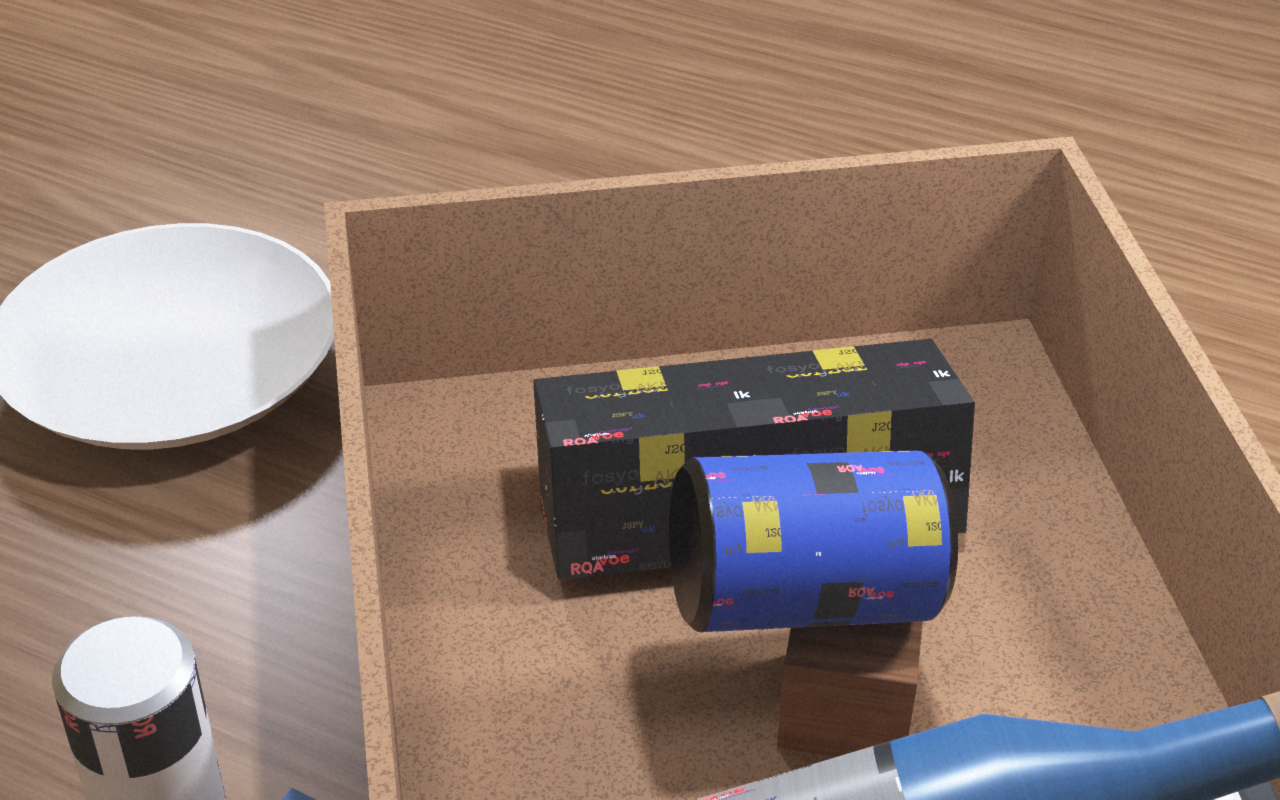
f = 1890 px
<question>If you stretched a string from the spot at pixel (755, 266) straight to the spot at pixel (94, 285), how long would it be?</question>
<answer>0.376 m</answer>
<question>Could you estimate how far the box seen at (726, 411) is from the camera?</question>
<answer>0.898 m</answer>
<question>If I'm looking through this camera, how far away is the cube seen at (848, 686)?</question>
<answer>0.816 m</answer>
<question>Identify whichever of the spot at pixel (511, 347) and the can seen at (811, 540) lies farther from the camera.</question>
<answer>the spot at pixel (511, 347)</answer>
<question>If I'm looking through this camera, how far away is the bowl seen at (163, 335)?</question>
<answer>1.066 m</answer>
